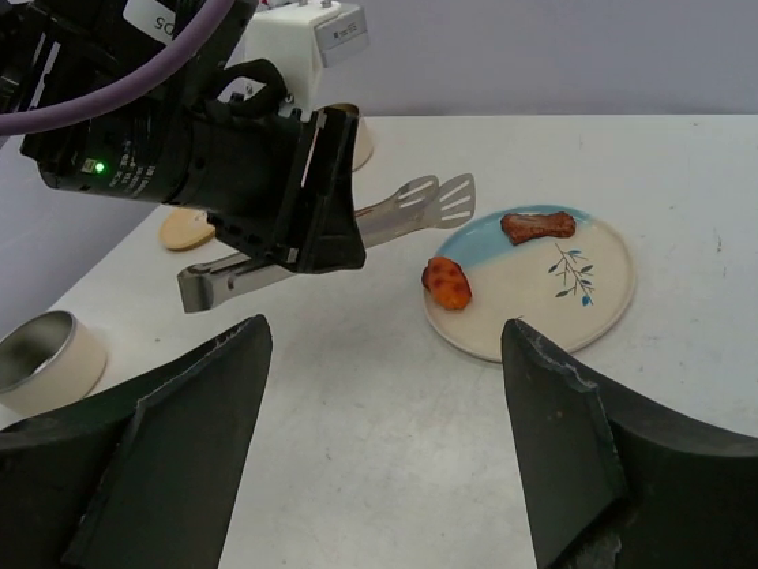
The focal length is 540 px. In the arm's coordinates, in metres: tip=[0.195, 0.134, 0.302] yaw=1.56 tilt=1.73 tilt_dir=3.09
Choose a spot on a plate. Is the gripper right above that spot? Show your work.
Plate: at (571, 285)
Going straight down, the gripper lands: below the picture
Gap right in the picture ≈ 0.085 m
Gap up in the picture ≈ 0.273 m
Picture right, in the arm's axes = (cos(yaw), sin(yaw)) = (cos(1.56), sin(1.56)) = (0.011, 1.000)
Picture up, in the arm's axes = (-sin(yaw), cos(yaw)) = (-1.000, 0.011)
Move = gap right × picture right + gap up × picture up = 0.085 × (0.011, 1.000) + 0.273 × (-1.000, 0.011) = (-0.272, 0.088) m
New position = tip + move = (0.195, 0.134) + (-0.272, 0.088) = (-0.077, 0.222) m
Length of the move = √((-0.272)² + 0.088²) = 0.286 m
Lined up (within 0.02 m)? 0.286 ≥ 0.02, so no
